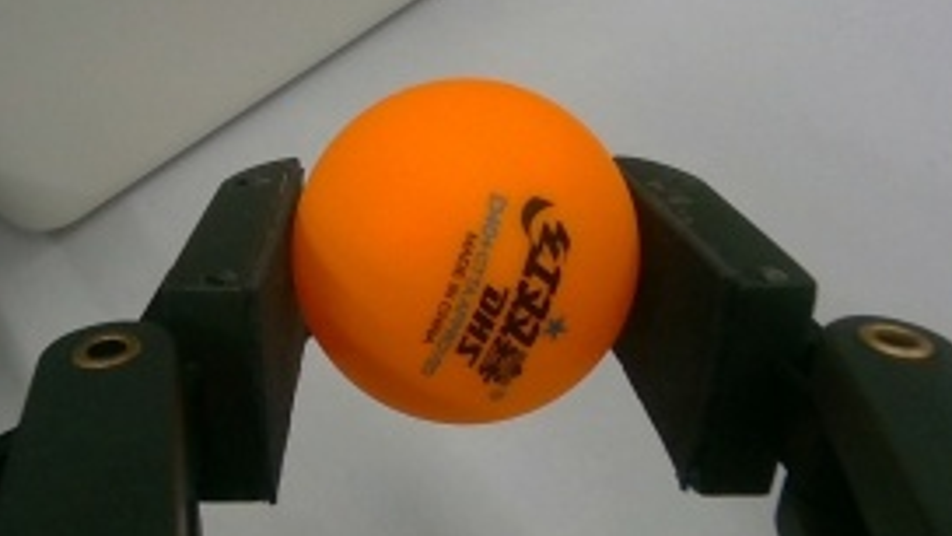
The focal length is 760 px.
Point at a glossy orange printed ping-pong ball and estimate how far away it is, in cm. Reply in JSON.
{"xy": [467, 236], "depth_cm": 8.2}
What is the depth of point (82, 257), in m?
0.261
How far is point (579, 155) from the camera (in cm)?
8.8
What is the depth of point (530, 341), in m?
0.084
